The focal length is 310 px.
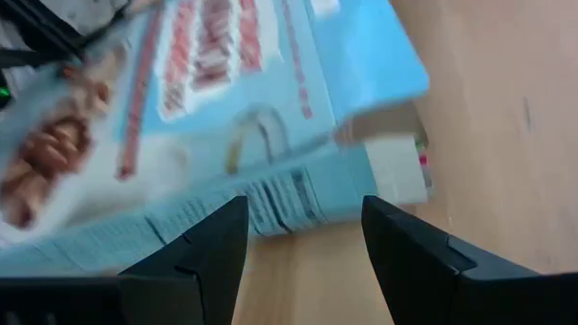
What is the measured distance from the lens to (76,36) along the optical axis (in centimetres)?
37.8

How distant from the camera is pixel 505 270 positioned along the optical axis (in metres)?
0.063

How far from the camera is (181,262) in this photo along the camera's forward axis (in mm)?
63

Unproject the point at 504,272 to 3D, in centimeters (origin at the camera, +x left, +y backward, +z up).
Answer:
(-4.2, -6.2, -2.1)

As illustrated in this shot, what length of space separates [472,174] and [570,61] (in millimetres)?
79

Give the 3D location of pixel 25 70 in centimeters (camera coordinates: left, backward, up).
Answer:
(28.4, -33.2, 9.9)

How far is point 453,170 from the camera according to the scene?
6.05 inches

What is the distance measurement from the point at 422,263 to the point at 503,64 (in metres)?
0.153

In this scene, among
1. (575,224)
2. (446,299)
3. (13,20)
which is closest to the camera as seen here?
(446,299)

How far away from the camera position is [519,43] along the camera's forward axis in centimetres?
17.7

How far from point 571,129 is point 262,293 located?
0.163 meters

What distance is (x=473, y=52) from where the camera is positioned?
18.6 cm

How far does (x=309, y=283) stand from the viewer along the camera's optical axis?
15.2cm

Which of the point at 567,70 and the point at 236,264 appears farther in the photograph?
the point at 567,70

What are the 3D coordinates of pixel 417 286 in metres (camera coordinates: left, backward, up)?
(-0.031, -0.075, -0.029)

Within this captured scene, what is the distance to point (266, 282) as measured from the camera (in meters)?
0.160

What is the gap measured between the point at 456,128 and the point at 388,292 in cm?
10.9

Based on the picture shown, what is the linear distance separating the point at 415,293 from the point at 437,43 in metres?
0.175

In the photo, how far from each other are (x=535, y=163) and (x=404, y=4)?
0.149 m

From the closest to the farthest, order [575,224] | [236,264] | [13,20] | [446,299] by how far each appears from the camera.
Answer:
[446,299]
[236,264]
[575,224]
[13,20]

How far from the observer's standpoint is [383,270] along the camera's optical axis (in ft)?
0.305

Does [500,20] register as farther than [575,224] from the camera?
Yes
